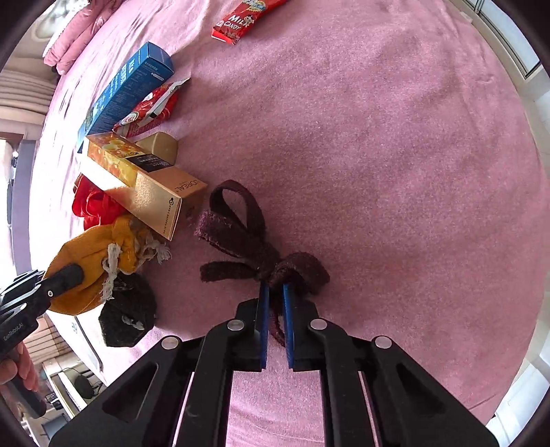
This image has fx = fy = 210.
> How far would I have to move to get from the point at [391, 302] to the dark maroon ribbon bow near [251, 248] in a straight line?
~9.8 cm
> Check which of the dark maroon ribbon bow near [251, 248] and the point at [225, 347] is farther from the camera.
The dark maroon ribbon bow near [251, 248].
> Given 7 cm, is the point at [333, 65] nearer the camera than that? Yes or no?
no
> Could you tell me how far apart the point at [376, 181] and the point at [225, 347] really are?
roughly 12.2 cm
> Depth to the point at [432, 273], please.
10.9 cm or so.
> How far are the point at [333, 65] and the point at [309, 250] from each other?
roughly 14.2 cm
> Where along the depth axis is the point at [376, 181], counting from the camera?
Around 12.0 cm.
